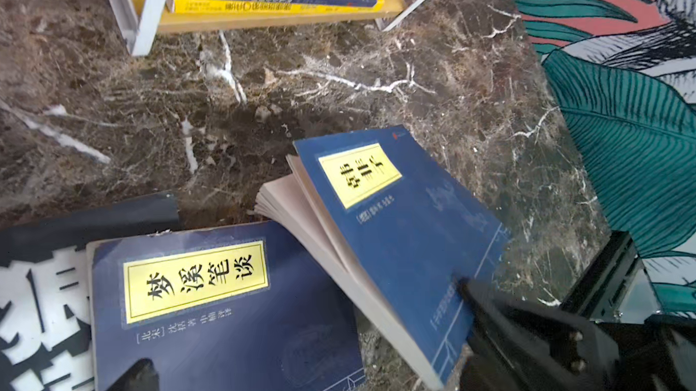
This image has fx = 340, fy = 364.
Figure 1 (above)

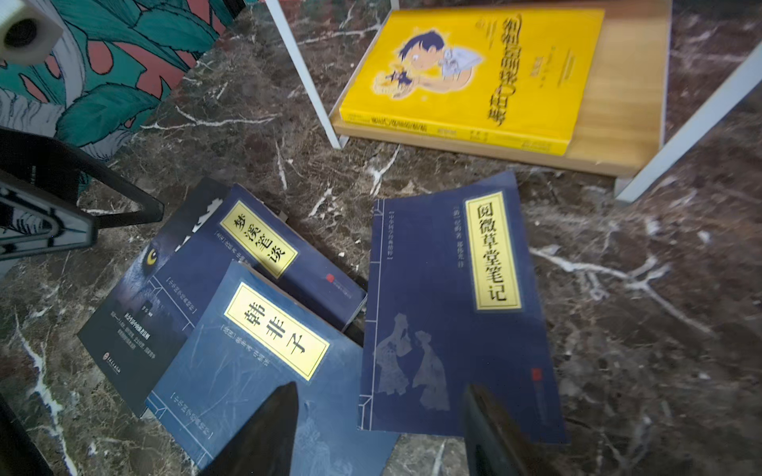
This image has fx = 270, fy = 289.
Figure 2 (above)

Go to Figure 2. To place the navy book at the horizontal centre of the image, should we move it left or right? right
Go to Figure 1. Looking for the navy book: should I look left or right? left
